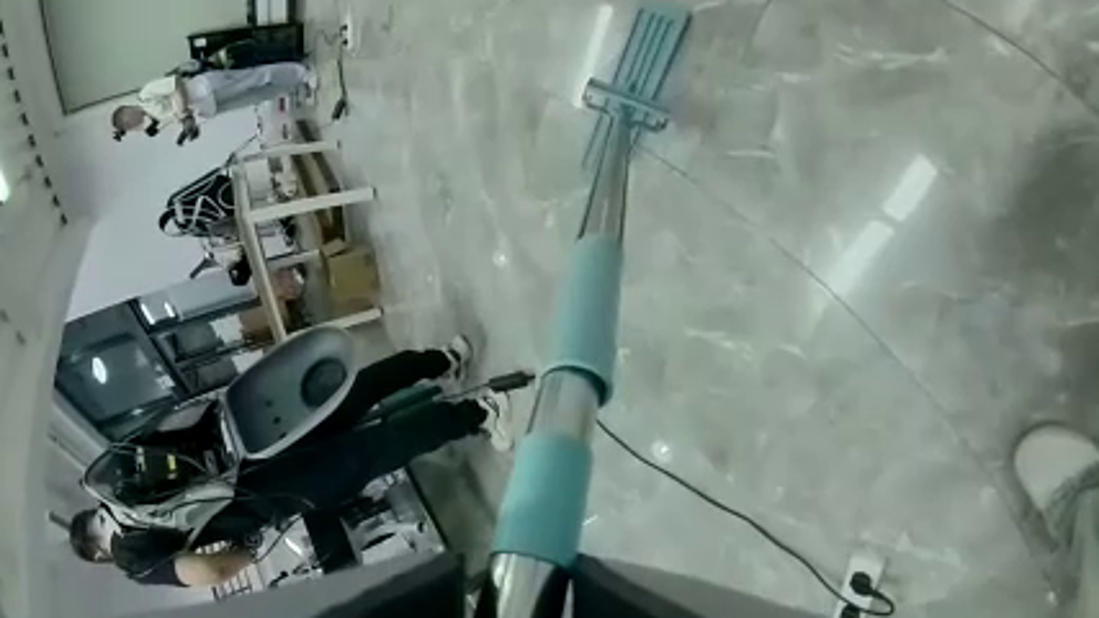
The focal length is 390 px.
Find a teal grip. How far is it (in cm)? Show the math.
Location: (541, 521)
Edges: (532, 557), (557, 436)
Size in pixels = sqrt((557 - 532)^2 + (557 - 436)^2) = 124 px
True size: about 3.6 cm
Distance from the camera = focal length * true size / size in pixels = 390 * 3.6 / 124 = 11.3 cm
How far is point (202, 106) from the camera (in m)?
2.17
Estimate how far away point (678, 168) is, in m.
0.58
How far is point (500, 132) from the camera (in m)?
0.95
